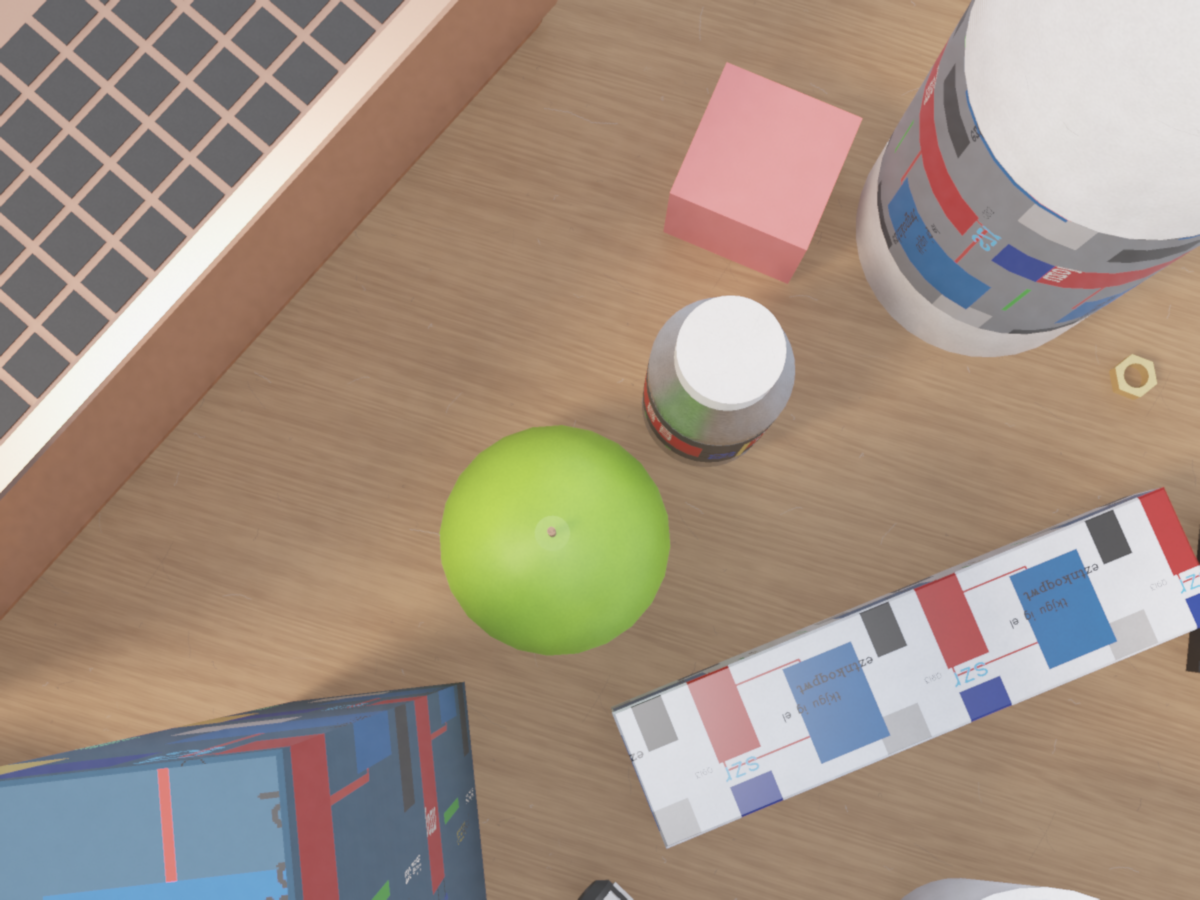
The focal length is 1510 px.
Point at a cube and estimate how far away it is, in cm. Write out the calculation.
Pixel: (759, 173)
Edges: (723, 256), (793, 90)
Size in pixels = √((793 − 723)² + (256 − 90)²) = 180 px
Physical size ≈ 6.1 cm
Depth = focal length × physical size ÷ size in pixels = 1510 × 6.1 ÷ 180 = 51.2 cm
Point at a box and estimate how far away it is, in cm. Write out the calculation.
Pixel: (911, 664)
Edges: (887, 594), (943, 733)
Size in pixels = √((943 − 887)² + (733 − 594)²) = 150 px
Physical size ≈ 4.5 cm
Depth = focal length × physical size ÷ size in pixels = 1510 × 4.5 ÷ 150 = 45.3 cm
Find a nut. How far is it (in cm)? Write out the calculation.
Pixel: (1143, 370)
Edges: (1114, 392), (1151, 362)
Size in pixels = √((1151 − 1114)² + (392 − 362)²) = 48 px
Physical size ≈ 1.6 cm
Depth = focal length × physical size ÷ size in pixels = 1510 × 1.6 ÷ 48 = 50.3 cm
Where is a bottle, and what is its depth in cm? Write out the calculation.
Pixel: (716, 380)
Edges: (662, 327), (765, 430)
Size in pixels = √((765 − 662)² + (430 − 327)²) = 146 px
Physical size ≈ 4.2 cm
Depth = focal length × physical size ÷ size in pixels = 1510 × 4.2 ÷ 146 = 43.4 cm
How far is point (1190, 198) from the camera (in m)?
0.329
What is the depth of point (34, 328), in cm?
50.4
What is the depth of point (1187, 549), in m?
0.471
